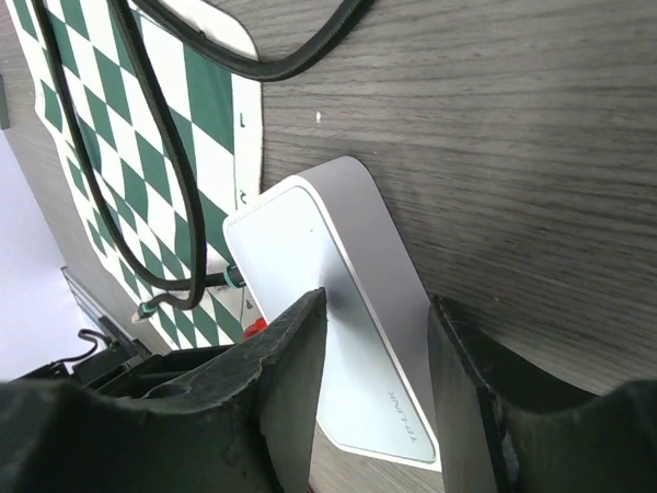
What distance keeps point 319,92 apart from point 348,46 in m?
0.022

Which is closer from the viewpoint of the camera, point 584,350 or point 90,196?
point 584,350

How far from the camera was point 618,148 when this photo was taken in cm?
8.9

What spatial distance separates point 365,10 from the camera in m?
0.126

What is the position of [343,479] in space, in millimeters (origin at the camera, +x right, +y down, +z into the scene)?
(9, 136, 276)

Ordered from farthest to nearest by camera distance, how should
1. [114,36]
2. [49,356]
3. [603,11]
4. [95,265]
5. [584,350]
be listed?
[49,356], [95,265], [114,36], [584,350], [603,11]

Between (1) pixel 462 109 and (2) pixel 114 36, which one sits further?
(2) pixel 114 36

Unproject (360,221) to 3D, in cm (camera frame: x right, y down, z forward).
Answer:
(1.0, -0.7, 14.3)

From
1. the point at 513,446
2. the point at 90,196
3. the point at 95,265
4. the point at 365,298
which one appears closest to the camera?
the point at 513,446

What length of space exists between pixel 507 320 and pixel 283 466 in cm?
7.6

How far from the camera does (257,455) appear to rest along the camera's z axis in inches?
2.83

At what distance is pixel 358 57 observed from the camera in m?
0.135

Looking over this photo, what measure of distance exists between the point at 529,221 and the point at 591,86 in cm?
3.5

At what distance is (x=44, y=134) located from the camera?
0.503 metres

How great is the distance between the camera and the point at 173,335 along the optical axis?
44.4 centimetres

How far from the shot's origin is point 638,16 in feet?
0.257

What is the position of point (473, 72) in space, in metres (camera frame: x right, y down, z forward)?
(0.034, -0.041, 0.108)

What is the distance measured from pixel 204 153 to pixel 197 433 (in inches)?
7.91

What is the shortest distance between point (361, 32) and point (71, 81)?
0.309 metres

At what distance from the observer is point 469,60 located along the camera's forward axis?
108 mm

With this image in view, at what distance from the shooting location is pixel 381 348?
14.3cm

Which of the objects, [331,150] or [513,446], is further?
[331,150]

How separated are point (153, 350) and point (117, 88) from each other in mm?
341
